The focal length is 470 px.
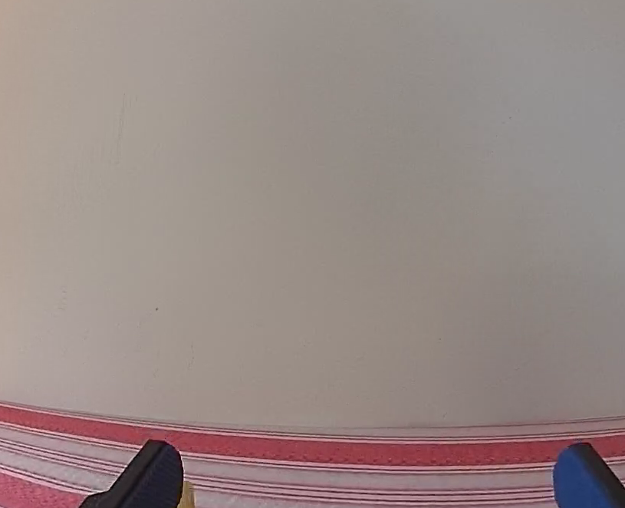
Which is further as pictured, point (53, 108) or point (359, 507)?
point (53, 108)

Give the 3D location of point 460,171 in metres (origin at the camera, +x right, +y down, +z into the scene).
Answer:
(0.152, -0.089, 0.475)

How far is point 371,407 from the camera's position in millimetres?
503

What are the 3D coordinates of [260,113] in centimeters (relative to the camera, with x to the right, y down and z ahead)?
(-6.0, -15.8, 51.4)

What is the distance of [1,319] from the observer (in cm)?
60.8

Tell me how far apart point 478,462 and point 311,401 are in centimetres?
20.1

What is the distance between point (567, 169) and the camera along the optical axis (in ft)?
1.486

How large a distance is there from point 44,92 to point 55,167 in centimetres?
12.0

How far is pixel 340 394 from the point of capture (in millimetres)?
509

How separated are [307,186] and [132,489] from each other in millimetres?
441

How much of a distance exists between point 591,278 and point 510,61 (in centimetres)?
25.5

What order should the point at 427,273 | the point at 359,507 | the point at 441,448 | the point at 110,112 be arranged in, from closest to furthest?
1. the point at 359,507
2. the point at 441,448
3. the point at 427,273
4. the point at 110,112

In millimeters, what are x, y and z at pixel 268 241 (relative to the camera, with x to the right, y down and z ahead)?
(-49, -14, 518)

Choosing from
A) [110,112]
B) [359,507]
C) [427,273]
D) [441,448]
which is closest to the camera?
[359,507]

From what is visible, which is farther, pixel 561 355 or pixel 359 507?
pixel 561 355

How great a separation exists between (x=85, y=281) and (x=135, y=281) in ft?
0.266

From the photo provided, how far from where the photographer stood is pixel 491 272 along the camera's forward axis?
0.473 metres

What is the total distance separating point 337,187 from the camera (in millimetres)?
501

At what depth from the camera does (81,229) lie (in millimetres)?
569

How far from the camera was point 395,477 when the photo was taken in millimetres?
377

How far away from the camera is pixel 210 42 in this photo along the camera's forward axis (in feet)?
1.717

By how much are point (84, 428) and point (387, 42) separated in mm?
571

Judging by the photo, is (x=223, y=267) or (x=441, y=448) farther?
(x=223, y=267)
